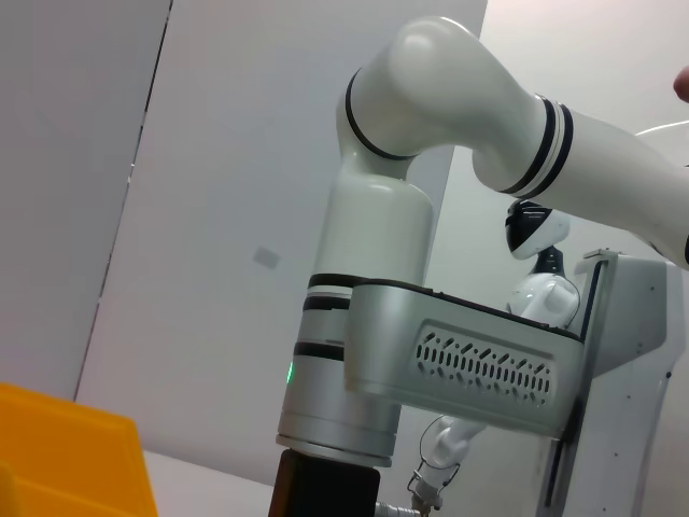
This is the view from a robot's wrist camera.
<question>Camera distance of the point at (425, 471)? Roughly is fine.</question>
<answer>193 cm.</answer>
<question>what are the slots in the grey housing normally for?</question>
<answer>Ventilation, letting air through</answer>
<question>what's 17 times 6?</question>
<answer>17 times 6 is 102.</answer>
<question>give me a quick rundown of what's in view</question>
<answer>A white jointed robot arm with black bands fills the middle, with a grey vented housing in front of it. Behind it are pale wall panels and another white robot with a black and white head. Part of an orange-yellow plastic object shows at the lower left.</answer>
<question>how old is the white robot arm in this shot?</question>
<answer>Can't tell its age from the photo.</answer>
